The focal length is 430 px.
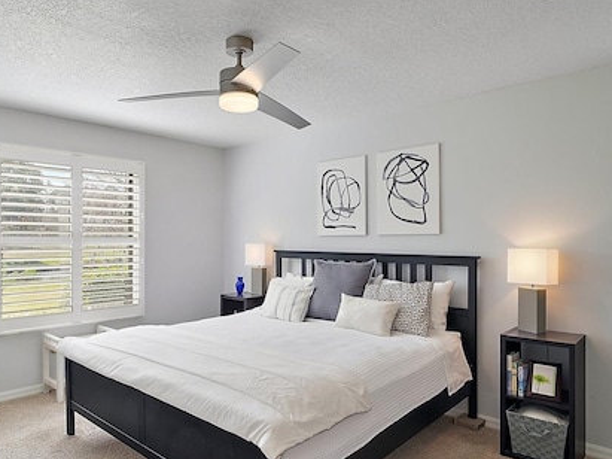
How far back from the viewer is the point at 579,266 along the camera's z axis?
3239 mm

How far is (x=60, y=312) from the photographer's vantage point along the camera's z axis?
4290 millimetres

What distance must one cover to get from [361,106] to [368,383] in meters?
2.55

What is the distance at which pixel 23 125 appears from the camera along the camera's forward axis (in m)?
4.09

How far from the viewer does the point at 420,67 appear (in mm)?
3184

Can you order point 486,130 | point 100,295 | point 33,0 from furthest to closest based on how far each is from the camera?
point 100,295 → point 486,130 → point 33,0

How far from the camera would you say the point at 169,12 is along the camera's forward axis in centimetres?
237

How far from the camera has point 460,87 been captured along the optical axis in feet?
11.8

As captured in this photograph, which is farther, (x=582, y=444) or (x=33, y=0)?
(x=582, y=444)

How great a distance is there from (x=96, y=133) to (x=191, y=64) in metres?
2.13

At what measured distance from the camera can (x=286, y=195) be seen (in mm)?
5176

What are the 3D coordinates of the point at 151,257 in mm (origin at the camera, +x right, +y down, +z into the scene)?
(-1850, 332, 5102)

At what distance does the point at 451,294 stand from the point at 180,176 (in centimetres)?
349

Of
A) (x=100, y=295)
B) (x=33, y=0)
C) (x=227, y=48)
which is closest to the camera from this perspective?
(x=33, y=0)

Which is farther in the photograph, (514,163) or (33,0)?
(514,163)

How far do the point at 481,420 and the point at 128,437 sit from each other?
2.70m

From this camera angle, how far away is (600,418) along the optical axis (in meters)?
3.10

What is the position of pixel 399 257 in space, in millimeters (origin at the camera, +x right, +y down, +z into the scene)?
(872, 263, 4108)

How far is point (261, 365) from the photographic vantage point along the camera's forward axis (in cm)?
254

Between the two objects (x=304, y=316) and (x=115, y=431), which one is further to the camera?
(x=304, y=316)

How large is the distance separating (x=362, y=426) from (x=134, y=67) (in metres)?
2.81

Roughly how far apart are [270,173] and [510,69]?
2.90 meters

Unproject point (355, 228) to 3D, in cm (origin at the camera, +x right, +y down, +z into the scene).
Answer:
(50, 0, 450)
